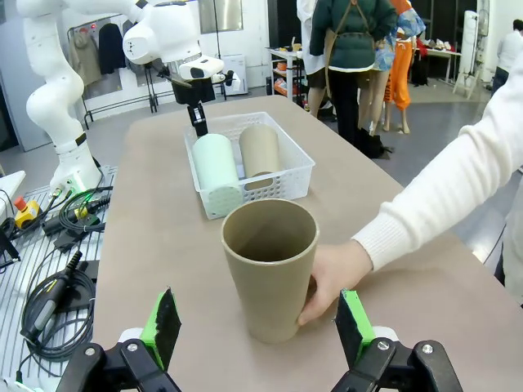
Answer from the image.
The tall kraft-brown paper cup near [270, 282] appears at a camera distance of 24.0 cm.
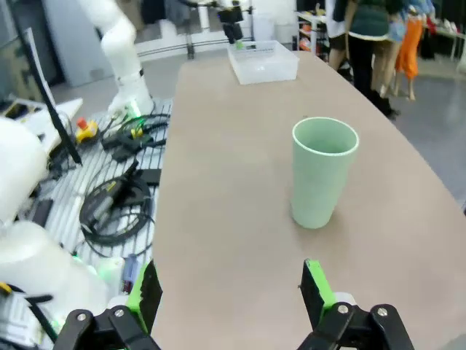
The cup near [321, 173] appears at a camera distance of 31.7 cm.
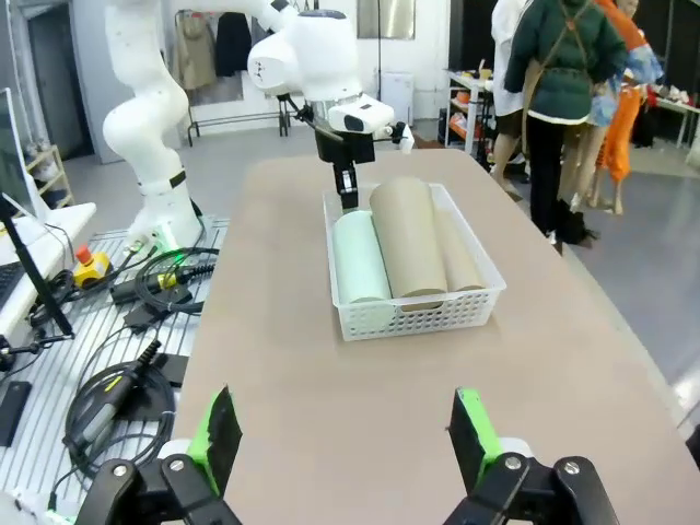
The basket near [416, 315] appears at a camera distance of 47.4 cm.
